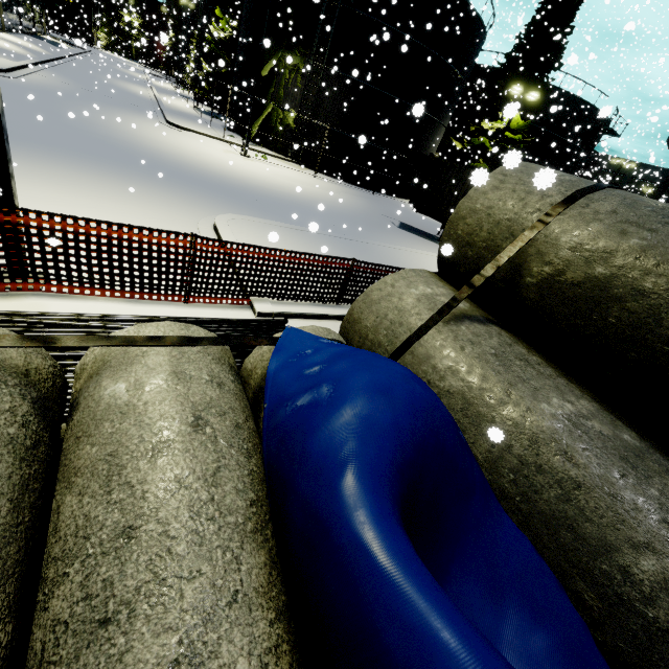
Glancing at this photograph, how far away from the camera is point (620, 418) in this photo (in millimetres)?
3098

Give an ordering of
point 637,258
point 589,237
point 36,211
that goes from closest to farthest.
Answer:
1. point 637,258
2. point 589,237
3. point 36,211

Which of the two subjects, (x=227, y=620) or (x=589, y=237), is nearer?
(x=227, y=620)

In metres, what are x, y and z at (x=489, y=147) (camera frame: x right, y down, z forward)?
(12.96, -15.58, 27.92)

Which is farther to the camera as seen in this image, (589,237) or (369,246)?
(369,246)

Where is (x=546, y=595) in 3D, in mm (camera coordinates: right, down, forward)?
(859, 1058, 1357)

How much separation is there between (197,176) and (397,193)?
62.0 feet

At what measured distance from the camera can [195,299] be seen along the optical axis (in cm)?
590

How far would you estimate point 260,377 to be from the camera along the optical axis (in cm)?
251

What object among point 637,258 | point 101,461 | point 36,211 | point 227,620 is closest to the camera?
point 227,620

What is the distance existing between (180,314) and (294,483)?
16.0ft

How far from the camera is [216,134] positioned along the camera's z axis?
2267 centimetres

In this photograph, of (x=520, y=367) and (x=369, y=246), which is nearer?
(x=520, y=367)

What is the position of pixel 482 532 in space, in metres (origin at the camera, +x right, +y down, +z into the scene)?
(0.65, 0.87, 1.46)

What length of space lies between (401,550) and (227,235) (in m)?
8.51

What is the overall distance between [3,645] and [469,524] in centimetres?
176

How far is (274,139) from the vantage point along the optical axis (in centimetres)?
2439

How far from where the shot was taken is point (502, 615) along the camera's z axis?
1.29 meters

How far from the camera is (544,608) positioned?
1.32 m

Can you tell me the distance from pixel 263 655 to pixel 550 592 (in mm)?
1150

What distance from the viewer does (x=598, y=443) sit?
278 centimetres

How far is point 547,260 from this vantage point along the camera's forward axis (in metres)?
3.58

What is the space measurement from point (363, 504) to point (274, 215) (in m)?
12.4
